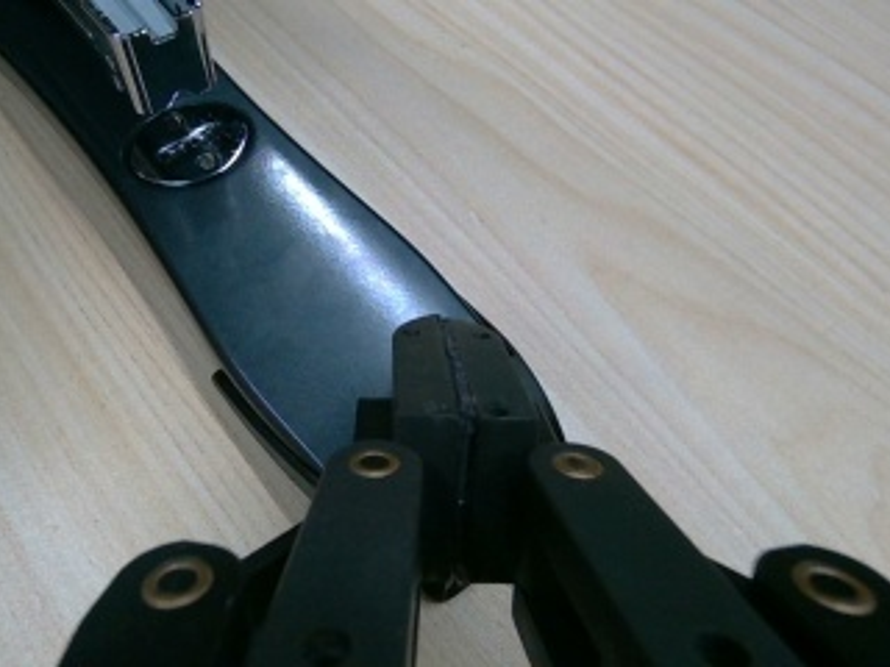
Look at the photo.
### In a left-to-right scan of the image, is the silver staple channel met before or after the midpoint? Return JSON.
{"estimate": "before"}

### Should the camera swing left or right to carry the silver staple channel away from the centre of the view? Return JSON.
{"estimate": "right"}

